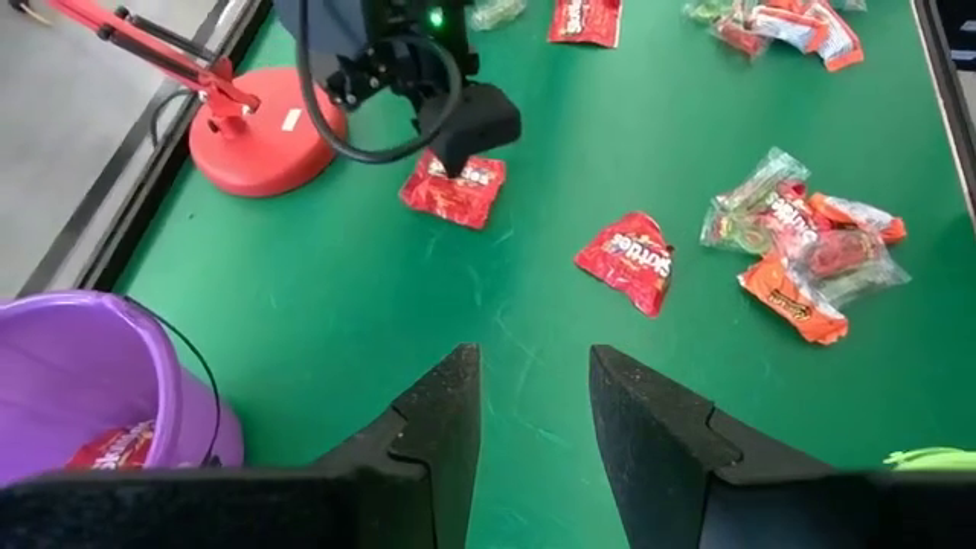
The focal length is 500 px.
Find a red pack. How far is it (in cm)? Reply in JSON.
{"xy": [626, 258], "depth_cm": 39.7}
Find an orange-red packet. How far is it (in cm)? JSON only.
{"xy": [767, 281], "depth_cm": 37.3}
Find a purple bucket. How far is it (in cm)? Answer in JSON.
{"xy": [96, 378], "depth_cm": 32.5}
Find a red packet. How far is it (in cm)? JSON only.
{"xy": [116, 450], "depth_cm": 31.2}
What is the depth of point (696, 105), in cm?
47.6
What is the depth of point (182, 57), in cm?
39.7
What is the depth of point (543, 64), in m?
0.514
